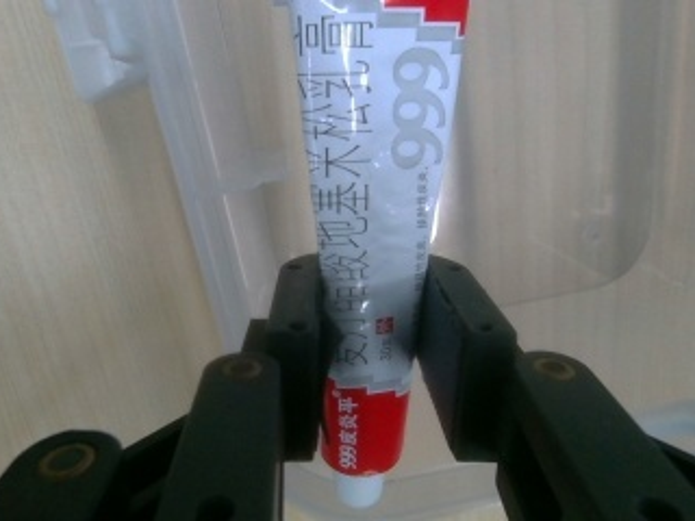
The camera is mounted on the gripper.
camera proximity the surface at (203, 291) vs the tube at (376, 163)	tube at (376, 163)
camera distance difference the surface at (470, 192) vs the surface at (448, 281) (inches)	4.6
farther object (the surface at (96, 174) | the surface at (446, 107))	surface at (96, 174)
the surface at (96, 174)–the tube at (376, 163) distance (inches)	6.1
